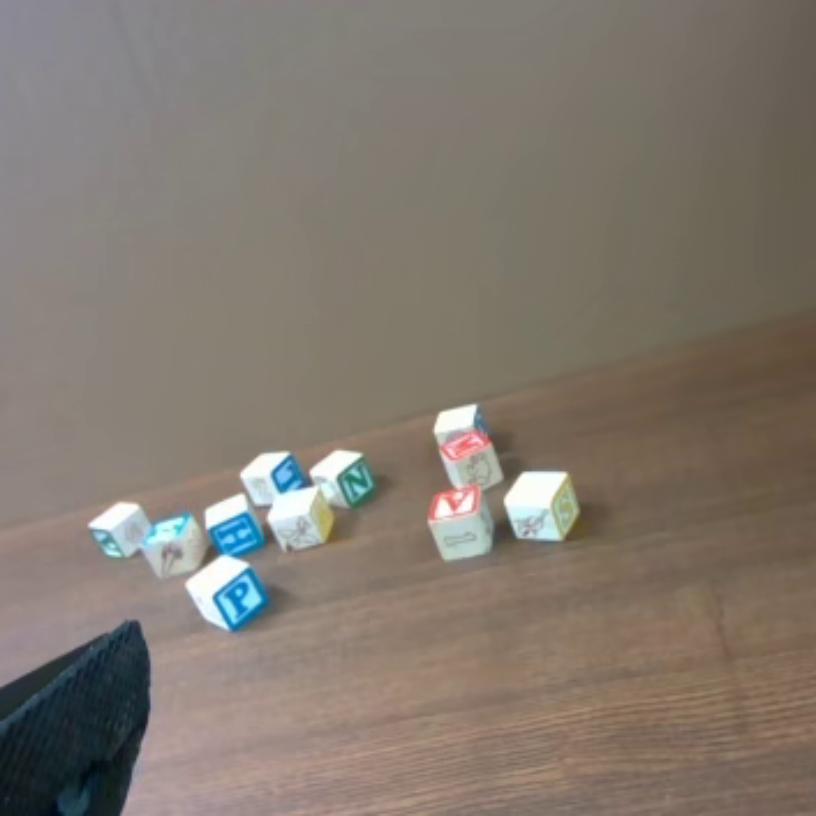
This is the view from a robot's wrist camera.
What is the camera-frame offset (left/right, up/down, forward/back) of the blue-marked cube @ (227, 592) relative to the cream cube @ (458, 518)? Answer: Left: 5.5 inches, down: 1.8 inches, forward: 0.2 inches.
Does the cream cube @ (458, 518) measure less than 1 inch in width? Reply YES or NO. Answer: NO.
